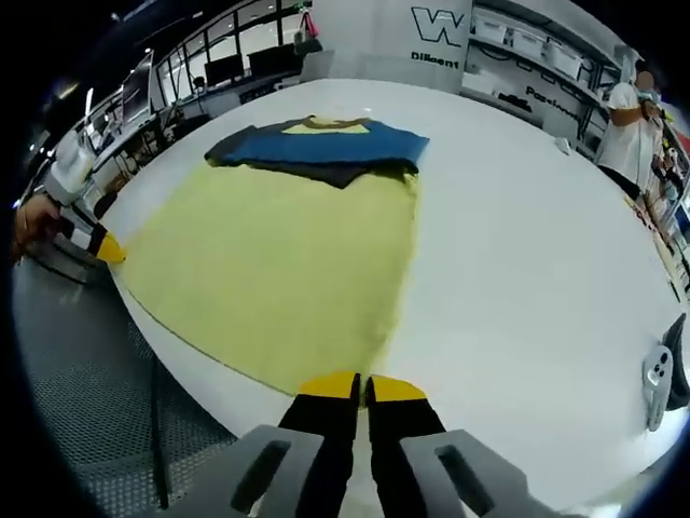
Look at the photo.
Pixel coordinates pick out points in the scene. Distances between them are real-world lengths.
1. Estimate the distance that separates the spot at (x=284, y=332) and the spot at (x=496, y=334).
Roughly 15.4 centimetres
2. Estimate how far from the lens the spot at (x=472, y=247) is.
Roughly 19.1 centimetres
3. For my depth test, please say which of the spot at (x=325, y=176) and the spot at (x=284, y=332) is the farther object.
The spot at (x=325, y=176)
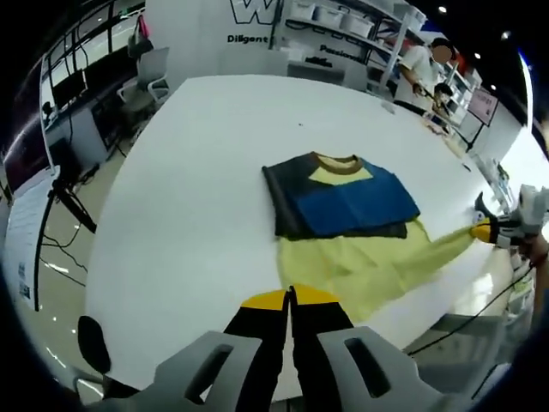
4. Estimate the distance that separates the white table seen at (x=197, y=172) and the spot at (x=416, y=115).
Roughly 163.9 centimetres
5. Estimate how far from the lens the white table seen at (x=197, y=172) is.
Roughly 33.3 centimetres
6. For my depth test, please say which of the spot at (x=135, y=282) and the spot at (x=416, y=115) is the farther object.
The spot at (x=416, y=115)
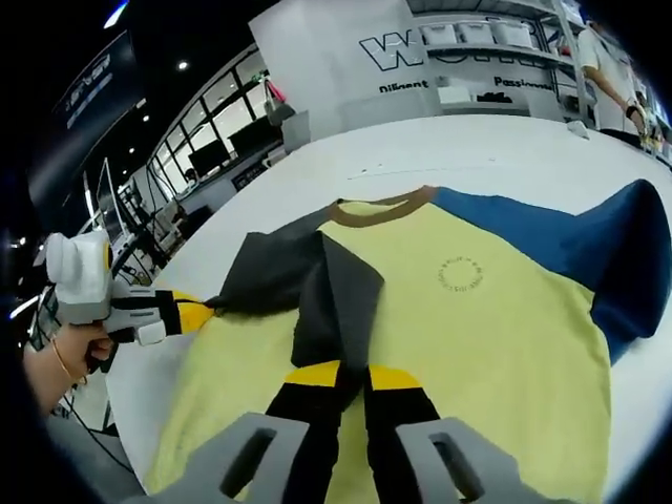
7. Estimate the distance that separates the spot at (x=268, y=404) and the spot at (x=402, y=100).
Roughly 115.1 centimetres
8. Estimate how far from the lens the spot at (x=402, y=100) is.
Roughly 81.3 centimetres
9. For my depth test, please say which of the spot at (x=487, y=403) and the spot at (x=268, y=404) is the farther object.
The spot at (x=268, y=404)
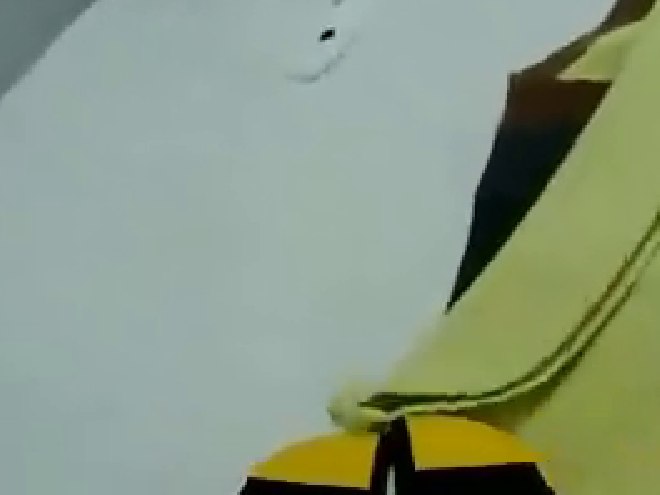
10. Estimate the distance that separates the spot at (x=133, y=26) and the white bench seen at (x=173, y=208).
Roughly 33.7 centimetres
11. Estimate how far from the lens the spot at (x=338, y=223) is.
Roughly 20.3 centimetres
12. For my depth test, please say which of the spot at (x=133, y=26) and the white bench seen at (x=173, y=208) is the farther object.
The spot at (x=133, y=26)
